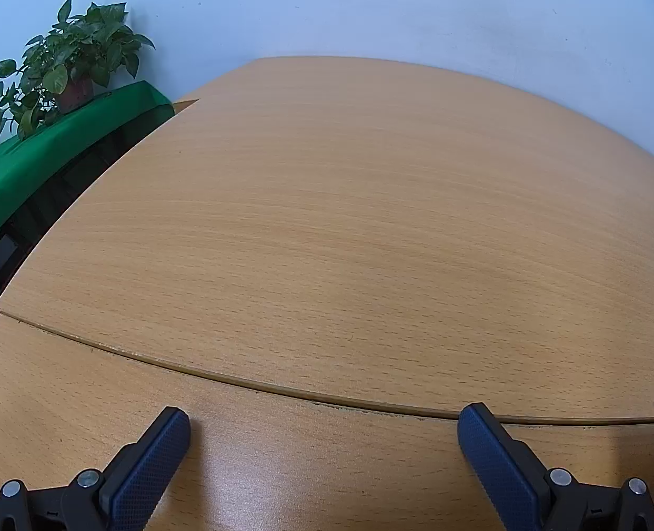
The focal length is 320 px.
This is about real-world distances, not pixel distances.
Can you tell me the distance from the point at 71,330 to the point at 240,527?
140 mm

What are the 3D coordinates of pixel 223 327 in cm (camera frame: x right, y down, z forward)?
(-4.7, 2.8, 14.0)

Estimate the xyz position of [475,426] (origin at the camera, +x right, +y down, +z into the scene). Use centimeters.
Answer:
(5.2, 5.4, 9.4)

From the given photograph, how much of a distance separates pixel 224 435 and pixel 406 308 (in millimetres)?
98

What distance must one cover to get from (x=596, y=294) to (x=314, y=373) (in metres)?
0.19

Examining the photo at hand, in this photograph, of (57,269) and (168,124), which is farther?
(168,124)

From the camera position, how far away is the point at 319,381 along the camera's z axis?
0.406 ft

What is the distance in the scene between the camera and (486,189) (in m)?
0.23

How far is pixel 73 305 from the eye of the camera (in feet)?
0.49

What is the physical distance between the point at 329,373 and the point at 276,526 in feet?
0.21

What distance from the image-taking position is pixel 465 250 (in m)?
0.18

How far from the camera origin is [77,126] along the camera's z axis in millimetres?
563

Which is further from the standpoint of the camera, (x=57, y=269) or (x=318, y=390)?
(x=57, y=269)

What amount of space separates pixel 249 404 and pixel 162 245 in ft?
0.38

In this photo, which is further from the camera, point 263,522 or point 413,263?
point 413,263

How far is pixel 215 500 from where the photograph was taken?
9.2 centimetres

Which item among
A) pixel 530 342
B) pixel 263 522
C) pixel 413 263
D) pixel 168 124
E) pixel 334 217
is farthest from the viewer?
pixel 168 124

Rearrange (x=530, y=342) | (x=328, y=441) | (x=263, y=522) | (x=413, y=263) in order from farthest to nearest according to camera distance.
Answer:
(x=413, y=263)
(x=530, y=342)
(x=328, y=441)
(x=263, y=522)

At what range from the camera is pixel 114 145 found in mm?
831

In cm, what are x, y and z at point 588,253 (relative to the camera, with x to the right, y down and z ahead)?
(19.8, -1.8, 18.8)

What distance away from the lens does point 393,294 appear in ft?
0.51

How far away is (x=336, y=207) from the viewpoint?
0.656ft

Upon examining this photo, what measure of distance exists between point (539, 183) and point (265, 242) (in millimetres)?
253
